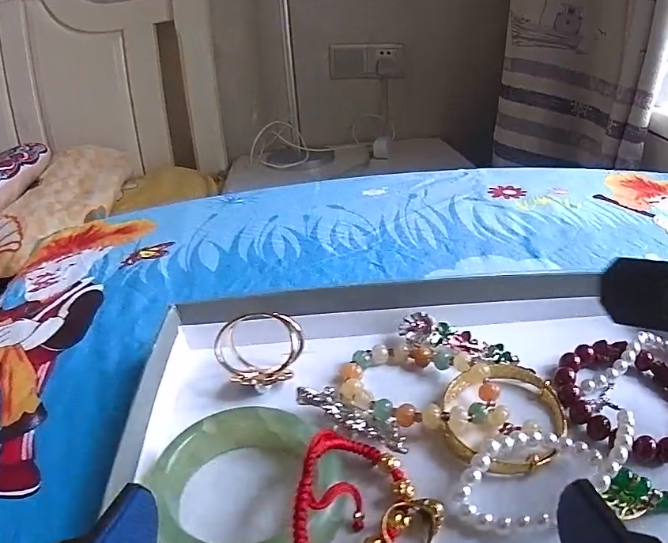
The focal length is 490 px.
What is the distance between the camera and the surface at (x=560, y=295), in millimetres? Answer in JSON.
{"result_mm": 262}

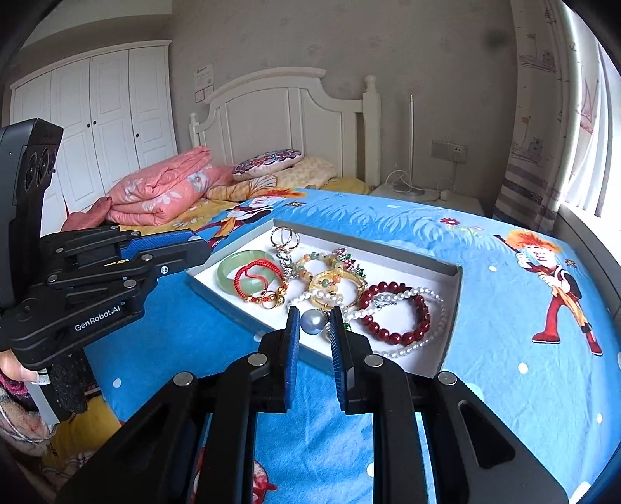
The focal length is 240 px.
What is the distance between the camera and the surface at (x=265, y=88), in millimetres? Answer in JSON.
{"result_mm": 1173}

